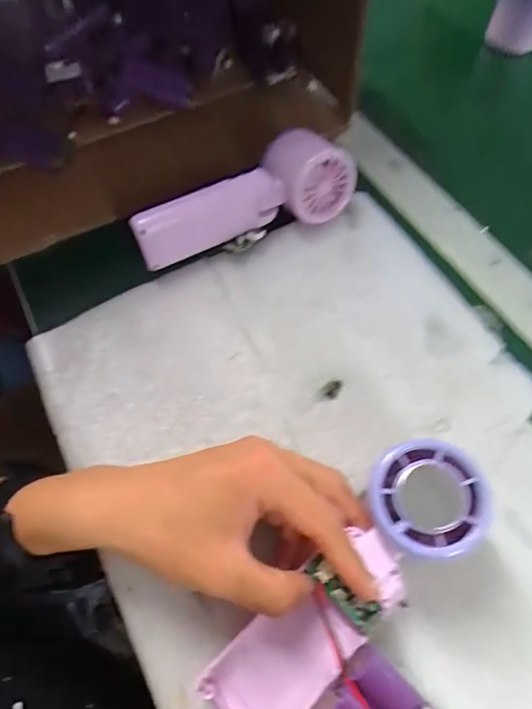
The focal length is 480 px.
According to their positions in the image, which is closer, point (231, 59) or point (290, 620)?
point (290, 620)

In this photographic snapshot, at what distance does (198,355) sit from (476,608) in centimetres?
21.5

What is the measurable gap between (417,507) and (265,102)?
428 mm

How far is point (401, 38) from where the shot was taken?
1.684 ft

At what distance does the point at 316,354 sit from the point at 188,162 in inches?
12.80

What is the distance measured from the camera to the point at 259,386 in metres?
0.31

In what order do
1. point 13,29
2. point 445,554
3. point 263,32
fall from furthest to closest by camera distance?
1. point 263,32
2. point 13,29
3. point 445,554

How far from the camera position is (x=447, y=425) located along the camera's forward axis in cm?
29.4

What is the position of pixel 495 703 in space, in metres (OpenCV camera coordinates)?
(0.111, 0.168, 0.230)

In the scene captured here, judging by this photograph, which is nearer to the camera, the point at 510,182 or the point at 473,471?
the point at 473,471

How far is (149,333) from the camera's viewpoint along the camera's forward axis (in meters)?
0.33

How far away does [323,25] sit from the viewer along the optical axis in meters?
0.41

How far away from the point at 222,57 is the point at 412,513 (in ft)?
1.51

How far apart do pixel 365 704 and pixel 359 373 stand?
178 millimetres

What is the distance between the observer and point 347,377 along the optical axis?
0.31m

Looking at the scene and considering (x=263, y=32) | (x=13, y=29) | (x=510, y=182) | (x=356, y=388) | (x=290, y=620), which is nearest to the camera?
(x=290, y=620)

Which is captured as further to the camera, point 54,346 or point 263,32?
point 263,32

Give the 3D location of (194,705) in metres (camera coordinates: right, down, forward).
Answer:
(-0.034, 0.170, 0.231)

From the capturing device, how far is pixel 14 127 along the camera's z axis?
1.343ft

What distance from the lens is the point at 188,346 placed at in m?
0.32

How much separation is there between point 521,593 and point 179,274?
0.951ft

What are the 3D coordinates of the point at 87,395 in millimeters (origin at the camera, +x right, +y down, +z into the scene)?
(-118, 27, 313)

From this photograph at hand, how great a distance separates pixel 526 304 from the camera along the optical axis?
0.34 m
